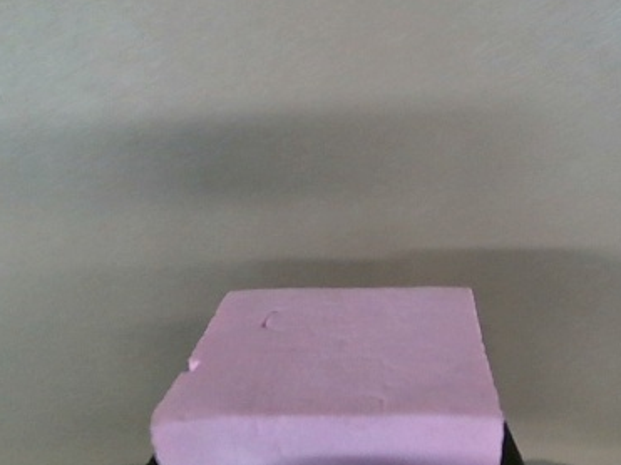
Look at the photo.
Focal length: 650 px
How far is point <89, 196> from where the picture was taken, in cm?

25.1 cm

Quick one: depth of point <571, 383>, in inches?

8.6 in

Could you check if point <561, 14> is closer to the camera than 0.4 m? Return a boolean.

True

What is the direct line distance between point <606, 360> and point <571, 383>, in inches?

0.6 in

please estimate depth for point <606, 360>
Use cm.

21.4 cm

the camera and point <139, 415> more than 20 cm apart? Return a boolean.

True

